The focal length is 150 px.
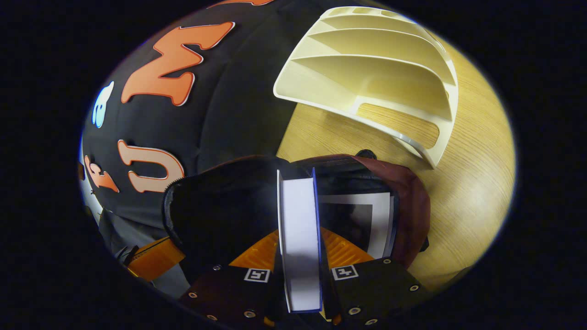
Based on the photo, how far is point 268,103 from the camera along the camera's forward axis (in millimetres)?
441

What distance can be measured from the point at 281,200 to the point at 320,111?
1.176 ft

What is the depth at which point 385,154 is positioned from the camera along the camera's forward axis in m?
0.221

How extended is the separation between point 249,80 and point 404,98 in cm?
41.1

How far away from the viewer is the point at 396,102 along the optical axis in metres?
0.194

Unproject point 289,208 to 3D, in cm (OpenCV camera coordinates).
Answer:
(-0.5, 4.0, 12.7)

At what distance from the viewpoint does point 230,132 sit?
436mm

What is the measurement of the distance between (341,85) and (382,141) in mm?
151

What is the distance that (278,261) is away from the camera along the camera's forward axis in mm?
86

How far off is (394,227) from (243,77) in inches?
20.83

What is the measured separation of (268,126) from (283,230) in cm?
45.5

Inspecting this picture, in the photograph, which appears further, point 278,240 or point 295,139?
point 295,139

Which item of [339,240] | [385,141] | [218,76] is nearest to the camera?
[339,240]

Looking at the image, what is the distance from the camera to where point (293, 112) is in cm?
52.3

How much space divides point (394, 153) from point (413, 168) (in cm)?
4.7

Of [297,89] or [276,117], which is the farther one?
[276,117]

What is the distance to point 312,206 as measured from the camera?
0.414 ft

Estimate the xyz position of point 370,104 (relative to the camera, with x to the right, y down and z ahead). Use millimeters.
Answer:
(155, -150, 246)

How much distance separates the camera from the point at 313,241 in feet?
0.363

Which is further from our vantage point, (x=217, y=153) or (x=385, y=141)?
(x=217, y=153)

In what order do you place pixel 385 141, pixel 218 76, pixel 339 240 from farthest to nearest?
pixel 218 76, pixel 385 141, pixel 339 240

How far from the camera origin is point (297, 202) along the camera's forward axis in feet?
0.423

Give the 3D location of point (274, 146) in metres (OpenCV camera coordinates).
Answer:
(-0.079, -0.100, 0.569)
